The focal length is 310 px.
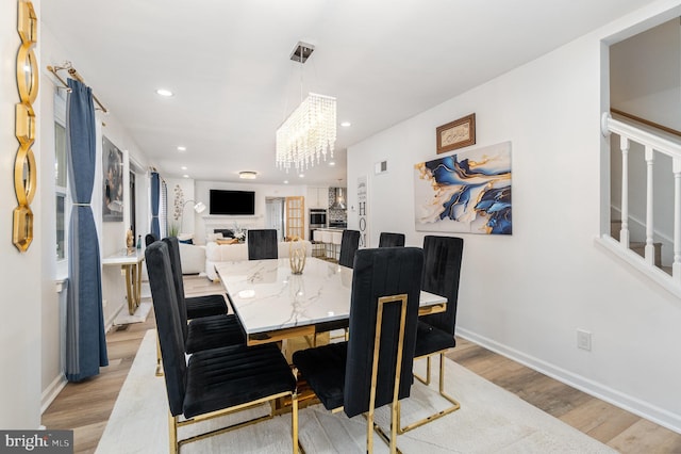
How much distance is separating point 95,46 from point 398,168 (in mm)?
3124

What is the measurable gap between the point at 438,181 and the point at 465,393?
202 centimetres

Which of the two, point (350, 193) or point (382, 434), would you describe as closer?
point (382, 434)

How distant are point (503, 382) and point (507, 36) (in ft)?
8.02

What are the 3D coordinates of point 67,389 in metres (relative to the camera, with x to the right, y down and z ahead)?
(-1.88, 1.12, 2.11)

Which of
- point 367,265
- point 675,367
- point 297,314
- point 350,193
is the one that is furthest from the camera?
point 350,193

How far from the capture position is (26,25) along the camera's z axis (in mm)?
1378

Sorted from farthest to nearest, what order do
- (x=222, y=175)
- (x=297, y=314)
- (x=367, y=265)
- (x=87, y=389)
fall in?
(x=222, y=175), (x=87, y=389), (x=297, y=314), (x=367, y=265)

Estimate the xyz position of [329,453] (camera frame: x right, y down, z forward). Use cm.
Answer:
(-6, 113, 153)

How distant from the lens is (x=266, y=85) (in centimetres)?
284

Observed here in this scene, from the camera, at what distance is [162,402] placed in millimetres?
1979

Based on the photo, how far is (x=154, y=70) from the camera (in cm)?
255

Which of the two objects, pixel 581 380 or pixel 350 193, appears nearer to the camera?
pixel 581 380

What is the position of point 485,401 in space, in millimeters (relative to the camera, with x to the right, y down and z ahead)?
(936, 1121, 1977)

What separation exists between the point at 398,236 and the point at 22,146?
2.50m

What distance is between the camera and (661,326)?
70.8 inches

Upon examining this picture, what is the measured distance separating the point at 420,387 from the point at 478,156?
205cm

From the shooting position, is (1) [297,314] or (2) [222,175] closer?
(1) [297,314]

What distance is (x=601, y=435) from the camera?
167 centimetres

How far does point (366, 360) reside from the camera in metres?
1.24

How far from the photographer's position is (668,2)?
1749 mm

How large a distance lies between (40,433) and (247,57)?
252 cm

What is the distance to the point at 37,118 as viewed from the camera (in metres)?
1.50
